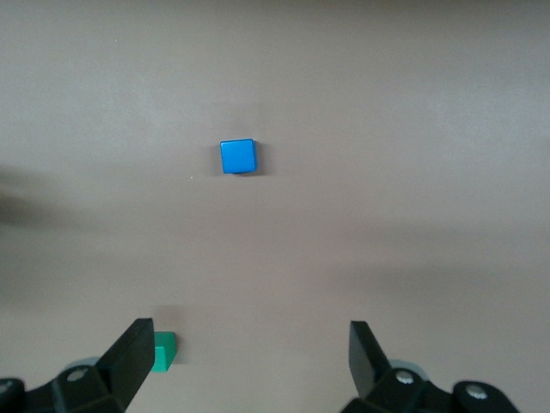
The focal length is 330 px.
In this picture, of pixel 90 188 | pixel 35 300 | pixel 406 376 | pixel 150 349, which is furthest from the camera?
pixel 35 300

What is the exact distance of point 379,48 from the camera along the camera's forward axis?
0.526 meters

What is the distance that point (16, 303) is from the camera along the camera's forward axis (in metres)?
0.612

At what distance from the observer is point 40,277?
603 millimetres

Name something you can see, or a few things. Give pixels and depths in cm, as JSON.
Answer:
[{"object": "blue cube", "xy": [238, 155], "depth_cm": 51.1}, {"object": "green cube", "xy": [165, 351], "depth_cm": 58.0}]

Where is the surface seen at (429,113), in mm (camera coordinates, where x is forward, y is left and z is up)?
(541, -249, 155)

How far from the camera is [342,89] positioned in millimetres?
537

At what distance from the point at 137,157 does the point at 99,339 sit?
35.1cm

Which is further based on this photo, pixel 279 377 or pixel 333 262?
pixel 279 377

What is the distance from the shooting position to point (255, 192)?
0.569m

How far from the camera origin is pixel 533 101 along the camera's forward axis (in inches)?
21.03

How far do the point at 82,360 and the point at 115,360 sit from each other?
0.639 m

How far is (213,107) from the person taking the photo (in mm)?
546

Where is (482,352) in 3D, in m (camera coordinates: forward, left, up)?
(0.609, -0.380, -0.267)

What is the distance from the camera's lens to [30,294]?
60.8 centimetres

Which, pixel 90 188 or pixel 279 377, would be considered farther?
pixel 279 377

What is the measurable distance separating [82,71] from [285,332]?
0.567 meters

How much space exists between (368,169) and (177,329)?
449 millimetres
